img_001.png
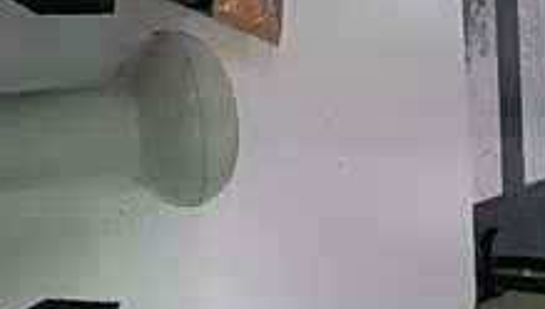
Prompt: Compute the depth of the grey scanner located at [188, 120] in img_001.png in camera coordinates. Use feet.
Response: The depth is 0.6 ft.

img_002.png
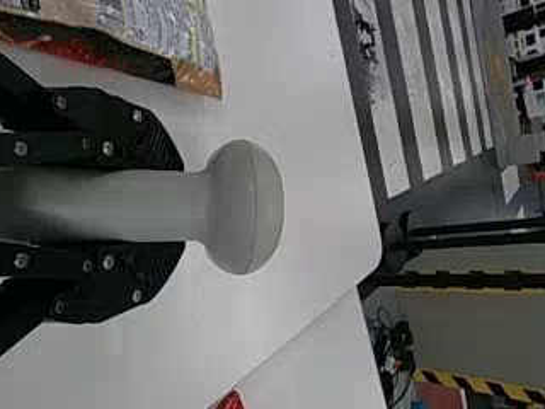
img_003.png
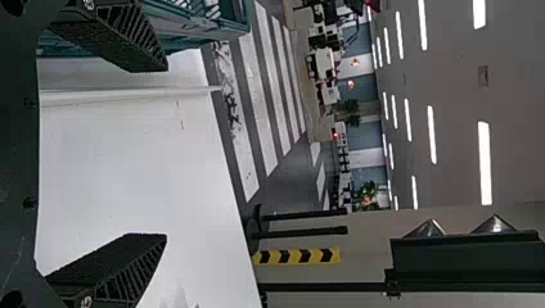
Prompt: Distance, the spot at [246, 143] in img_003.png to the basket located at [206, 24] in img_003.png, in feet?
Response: The distance is about 8.3 ft.

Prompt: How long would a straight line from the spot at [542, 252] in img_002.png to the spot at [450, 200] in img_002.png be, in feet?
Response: Somewhere around 4.9 ft.

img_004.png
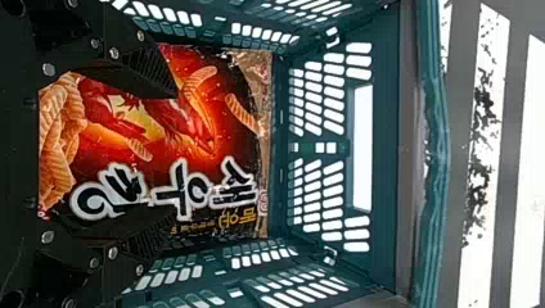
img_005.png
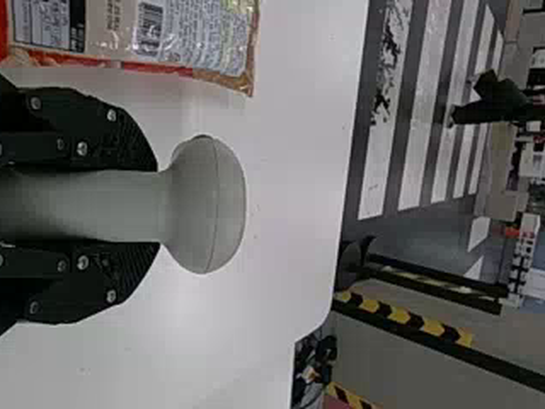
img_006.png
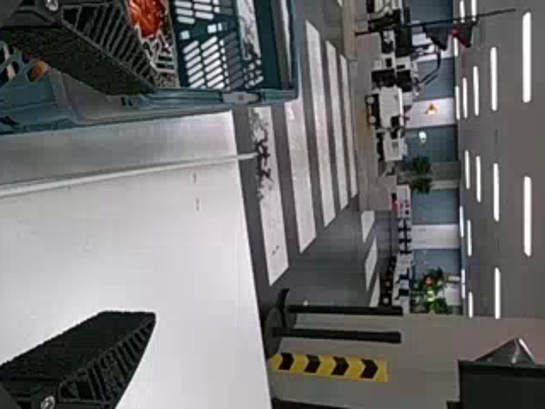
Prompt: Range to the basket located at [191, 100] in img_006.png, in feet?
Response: Estimated at 0.8 ft.

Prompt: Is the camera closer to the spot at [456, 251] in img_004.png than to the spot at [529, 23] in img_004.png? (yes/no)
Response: yes

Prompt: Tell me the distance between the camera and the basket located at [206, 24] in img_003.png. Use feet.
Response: Somewhere near 1.0 ft.

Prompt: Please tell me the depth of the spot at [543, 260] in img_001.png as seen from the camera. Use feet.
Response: The camera is 7.7 ft from the spot at [543, 260] in img_001.png.

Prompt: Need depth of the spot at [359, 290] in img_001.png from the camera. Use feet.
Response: Roughly 1.3 ft from the viewpoint.

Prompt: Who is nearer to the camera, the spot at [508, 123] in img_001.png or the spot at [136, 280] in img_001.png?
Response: The spot at [136, 280] in img_001.png, I think.

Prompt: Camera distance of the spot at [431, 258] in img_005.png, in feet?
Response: It's roughly 13.8 ft from the lens.

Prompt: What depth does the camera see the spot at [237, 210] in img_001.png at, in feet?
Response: About 1.0 ft from the camera.

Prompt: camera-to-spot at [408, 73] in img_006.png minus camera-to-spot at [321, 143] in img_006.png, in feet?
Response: That's about 15.1 ft.

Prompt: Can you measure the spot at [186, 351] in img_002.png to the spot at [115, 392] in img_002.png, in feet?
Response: Looks like 0.2 ft.

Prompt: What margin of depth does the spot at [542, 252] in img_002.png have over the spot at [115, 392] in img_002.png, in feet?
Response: 5.6 ft, approximately.

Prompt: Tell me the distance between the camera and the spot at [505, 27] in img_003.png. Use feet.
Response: It's about 9.4 ft away.

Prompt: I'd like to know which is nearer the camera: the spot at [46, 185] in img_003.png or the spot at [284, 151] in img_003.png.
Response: The spot at [46, 185] in img_003.png is the nearer one.

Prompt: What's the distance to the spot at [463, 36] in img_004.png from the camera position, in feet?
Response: It's roughly 5.8 ft from the lens.

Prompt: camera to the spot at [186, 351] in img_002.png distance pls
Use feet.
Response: 1.0 ft from the camera.

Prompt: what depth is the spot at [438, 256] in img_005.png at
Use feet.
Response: About 14.7 ft from the camera.

